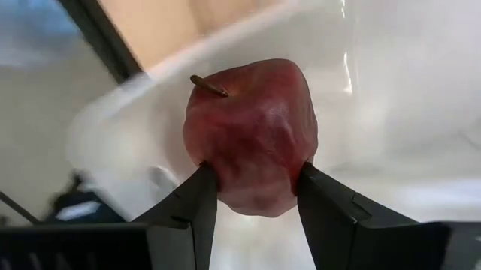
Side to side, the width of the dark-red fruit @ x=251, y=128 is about 5.8 centimeters.
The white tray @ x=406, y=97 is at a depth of 15.2 centimeters.
